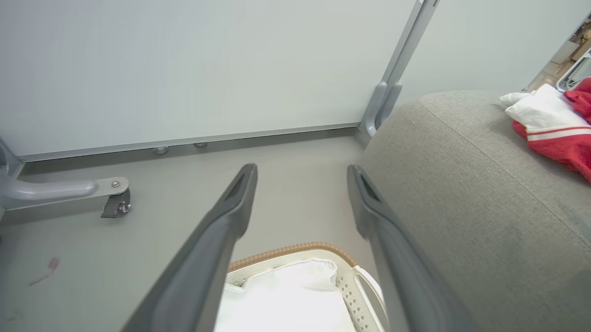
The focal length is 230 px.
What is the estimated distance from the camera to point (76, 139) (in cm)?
47.5

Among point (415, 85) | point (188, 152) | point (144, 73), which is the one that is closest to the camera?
point (144, 73)

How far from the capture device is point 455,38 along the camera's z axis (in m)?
0.693

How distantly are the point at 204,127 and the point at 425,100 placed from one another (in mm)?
515

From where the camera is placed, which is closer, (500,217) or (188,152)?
(500,217)

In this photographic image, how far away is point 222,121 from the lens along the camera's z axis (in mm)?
590

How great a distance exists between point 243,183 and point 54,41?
50.7cm

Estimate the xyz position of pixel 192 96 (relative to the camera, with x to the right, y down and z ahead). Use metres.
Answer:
(-0.238, -0.145, 0.513)

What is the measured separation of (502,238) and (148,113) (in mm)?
687

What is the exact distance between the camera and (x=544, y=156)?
12.52 inches

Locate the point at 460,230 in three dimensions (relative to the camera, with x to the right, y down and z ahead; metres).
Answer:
(0.263, 0.114, 0.354)

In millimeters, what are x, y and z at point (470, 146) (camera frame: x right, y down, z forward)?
(282, -20, 359)

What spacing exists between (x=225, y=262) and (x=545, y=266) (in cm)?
40.4

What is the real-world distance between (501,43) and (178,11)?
1.051 meters

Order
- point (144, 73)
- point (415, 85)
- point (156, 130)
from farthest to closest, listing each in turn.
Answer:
point (415, 85)
point (156, 130)
point (144, 73)

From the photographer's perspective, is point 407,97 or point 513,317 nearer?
point 513,317

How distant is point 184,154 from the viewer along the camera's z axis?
64.6 cm

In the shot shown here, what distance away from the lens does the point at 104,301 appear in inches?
14.77

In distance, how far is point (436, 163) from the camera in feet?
1.270

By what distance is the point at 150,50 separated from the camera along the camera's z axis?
1.375 ft

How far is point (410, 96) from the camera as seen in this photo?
81.3 cm

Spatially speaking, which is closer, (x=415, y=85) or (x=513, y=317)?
(x=513, y=317)

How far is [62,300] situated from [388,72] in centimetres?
92.4
